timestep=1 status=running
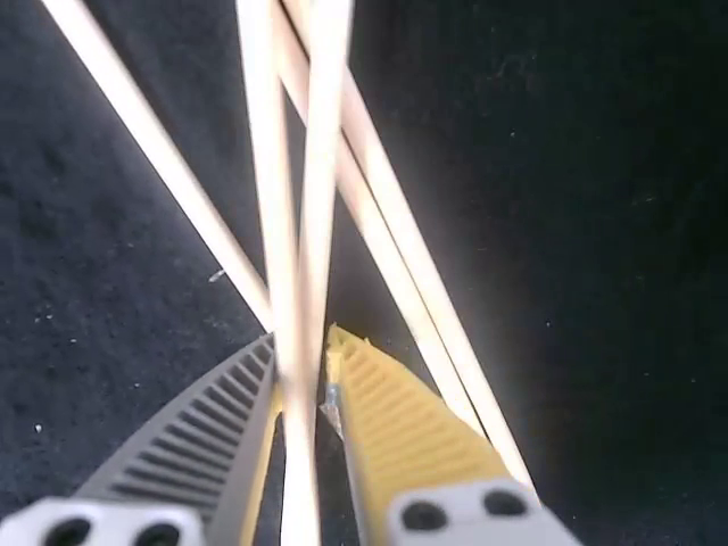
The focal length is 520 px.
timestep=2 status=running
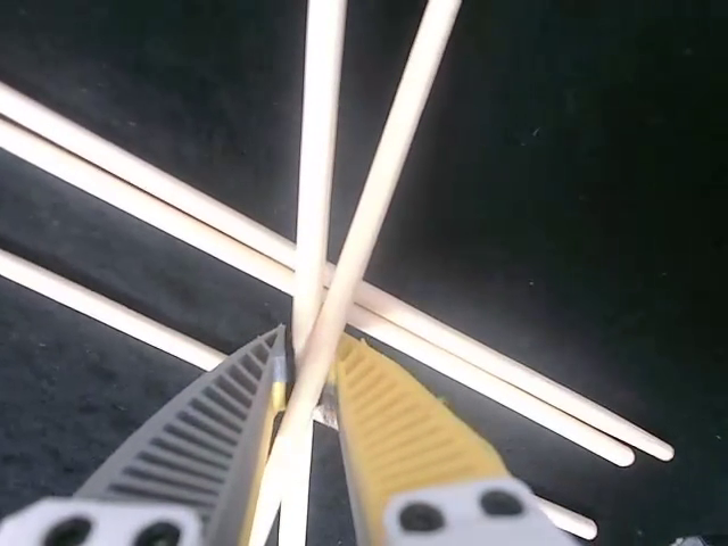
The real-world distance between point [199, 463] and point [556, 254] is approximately 92 mm.
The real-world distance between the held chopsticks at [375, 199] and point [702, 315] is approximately 87 mm.
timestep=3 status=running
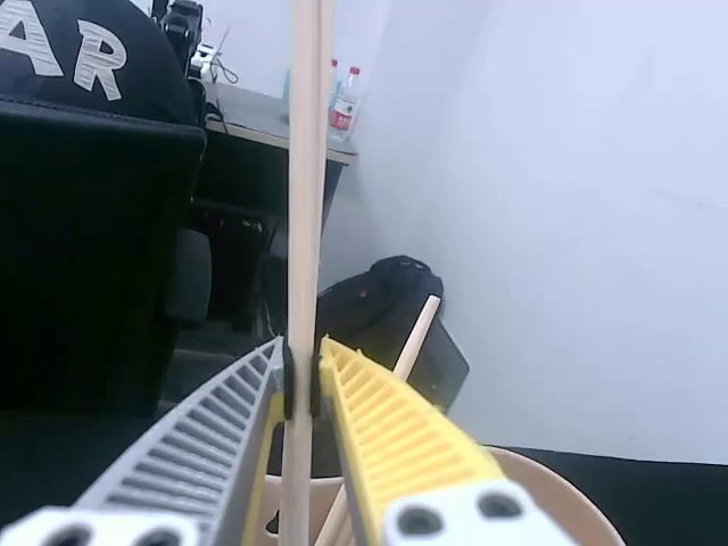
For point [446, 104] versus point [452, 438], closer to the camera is point [452, 438].
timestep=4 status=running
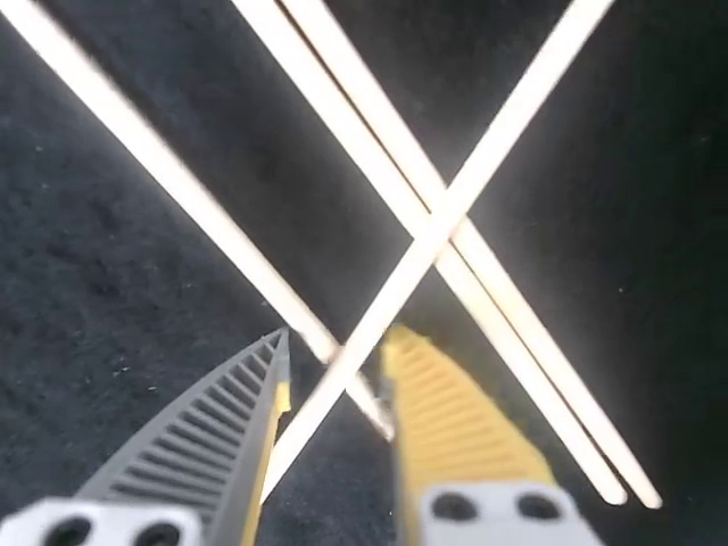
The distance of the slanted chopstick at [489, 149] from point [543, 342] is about 48 mm.
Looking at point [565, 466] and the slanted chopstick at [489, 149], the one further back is point [565, 466].
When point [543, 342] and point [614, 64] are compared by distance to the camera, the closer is point [614, 64].
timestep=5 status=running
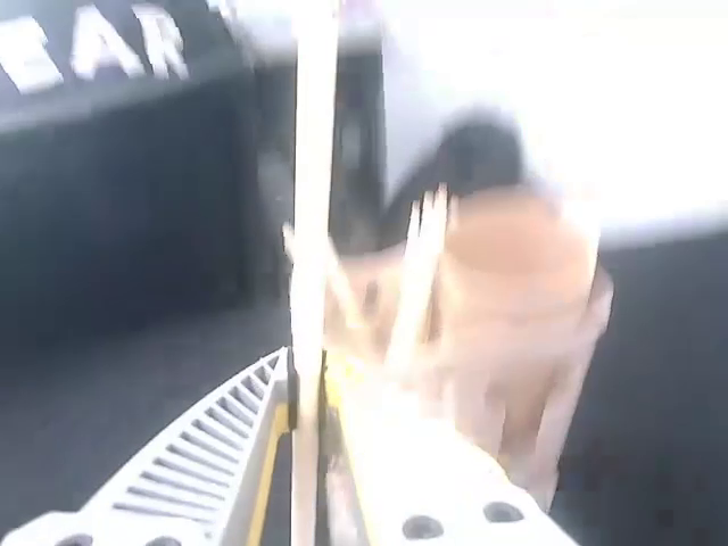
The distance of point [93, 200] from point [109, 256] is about 62 mm.
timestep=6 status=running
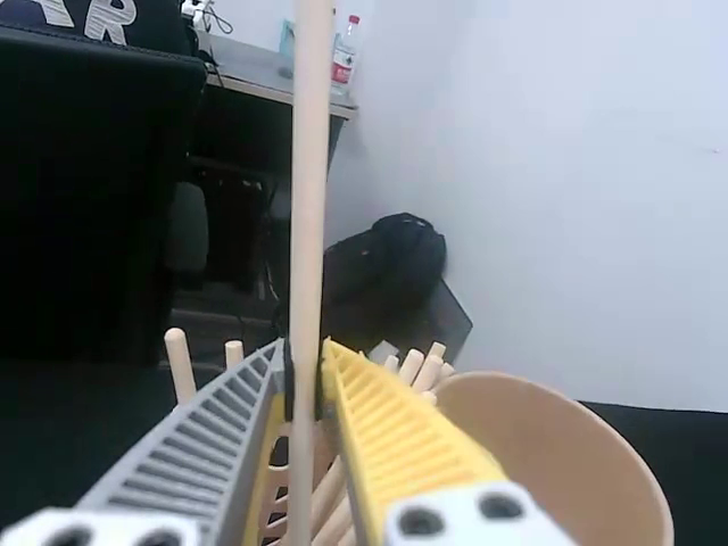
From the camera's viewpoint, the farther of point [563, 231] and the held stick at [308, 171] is point [563, 231].
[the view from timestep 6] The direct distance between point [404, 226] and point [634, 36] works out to 577 mm.
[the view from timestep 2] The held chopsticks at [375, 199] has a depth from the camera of 110 mm.
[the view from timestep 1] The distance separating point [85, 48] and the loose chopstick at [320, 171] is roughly 50 mm.
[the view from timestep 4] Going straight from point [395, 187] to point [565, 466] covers 86 mm.
